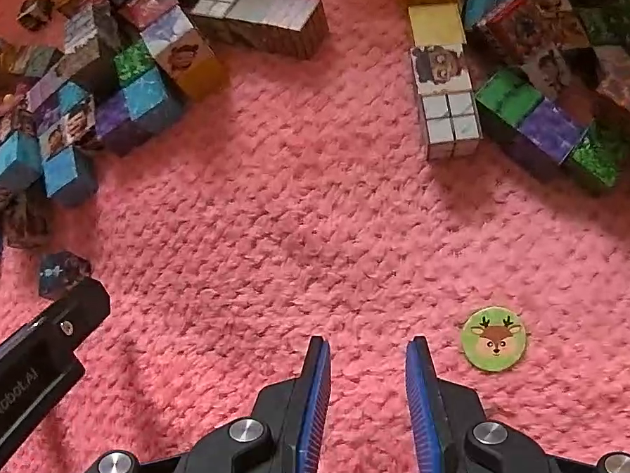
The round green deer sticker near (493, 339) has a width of 0.024 meters.
